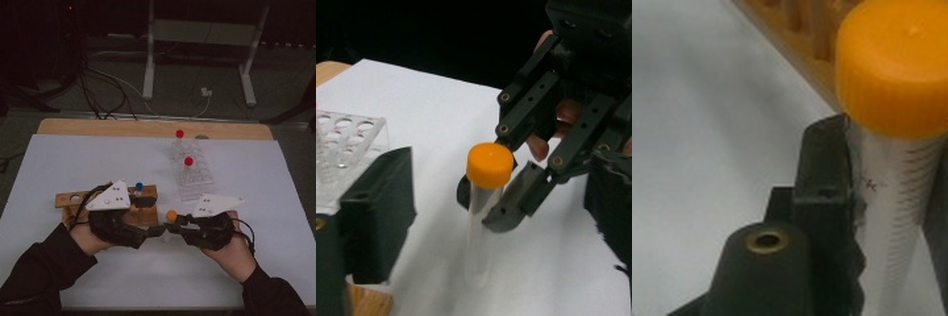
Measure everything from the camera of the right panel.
**Question:** What's the camera's distance to the surface at 911,221?
**Answer:** ~9.3 cm.

**Question:** Find the depth of the orange-capped tube at 906,134.
**Answer:** ~6.3 cm.

**Question:** Find the real distance, not the image one, between the surface at 750,108 and the orange-capped tube at 906,134.
**Answer:** ~23.4 cm.

